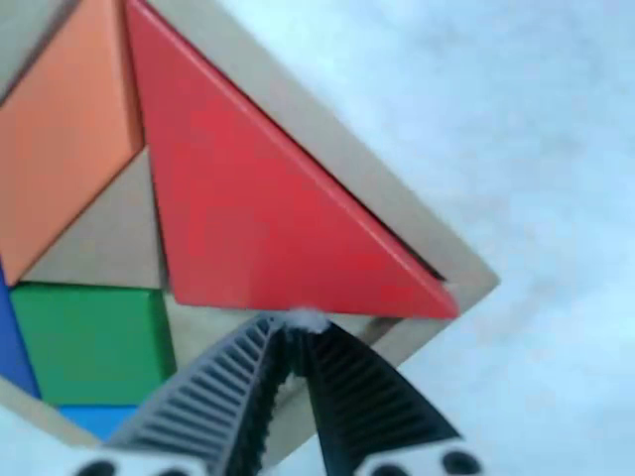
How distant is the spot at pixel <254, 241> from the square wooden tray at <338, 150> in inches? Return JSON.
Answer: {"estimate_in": 1.2}
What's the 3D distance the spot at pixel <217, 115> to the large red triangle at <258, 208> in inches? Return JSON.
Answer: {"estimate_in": 0.9}
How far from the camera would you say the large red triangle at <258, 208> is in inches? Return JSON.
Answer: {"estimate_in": 4.0}
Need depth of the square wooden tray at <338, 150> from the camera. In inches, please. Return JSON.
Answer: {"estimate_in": 3.8}
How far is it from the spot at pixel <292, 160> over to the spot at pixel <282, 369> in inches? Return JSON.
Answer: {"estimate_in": 2.0}
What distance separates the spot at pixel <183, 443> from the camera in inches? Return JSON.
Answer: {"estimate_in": 3.2}
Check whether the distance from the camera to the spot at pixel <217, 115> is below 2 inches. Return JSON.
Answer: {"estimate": false}
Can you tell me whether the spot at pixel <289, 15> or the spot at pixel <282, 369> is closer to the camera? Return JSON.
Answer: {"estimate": "spot at pixel <289, 15>"}
